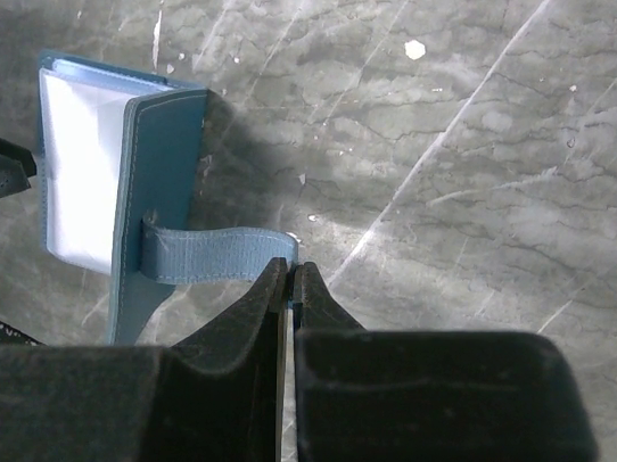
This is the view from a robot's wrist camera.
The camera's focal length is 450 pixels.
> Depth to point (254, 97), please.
19.2 centimeters.
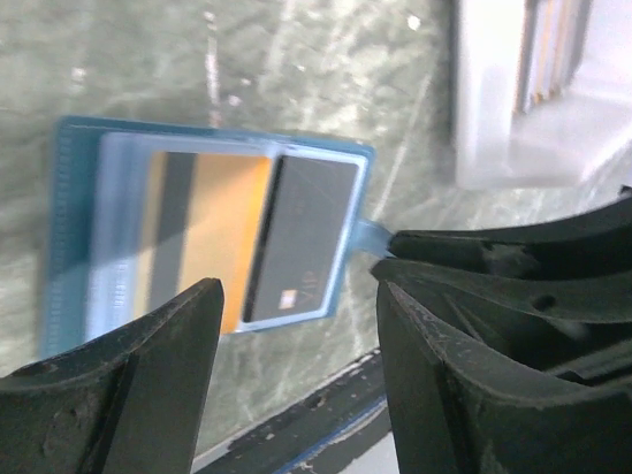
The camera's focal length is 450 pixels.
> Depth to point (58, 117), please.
14.6 centimeters.
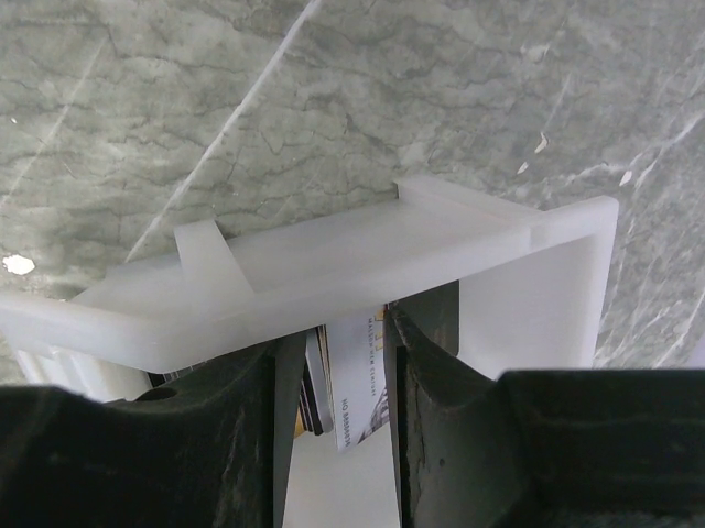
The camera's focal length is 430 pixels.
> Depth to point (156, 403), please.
6.7 centimeters.
